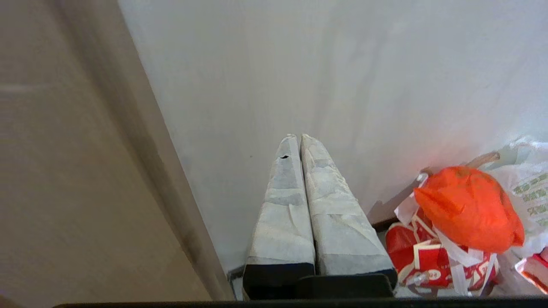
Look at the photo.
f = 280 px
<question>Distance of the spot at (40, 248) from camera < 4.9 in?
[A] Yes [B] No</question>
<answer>[B]</answer>
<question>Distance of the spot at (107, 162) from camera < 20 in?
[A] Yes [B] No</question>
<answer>[A]</answer>
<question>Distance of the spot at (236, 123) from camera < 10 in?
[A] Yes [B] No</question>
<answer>[B]</answer>
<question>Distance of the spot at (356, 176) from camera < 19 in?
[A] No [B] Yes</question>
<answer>[A]</answer>
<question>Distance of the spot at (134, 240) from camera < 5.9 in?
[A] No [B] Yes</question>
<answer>[A]</answer>
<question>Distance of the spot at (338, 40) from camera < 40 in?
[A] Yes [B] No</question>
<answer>[A]</answer>
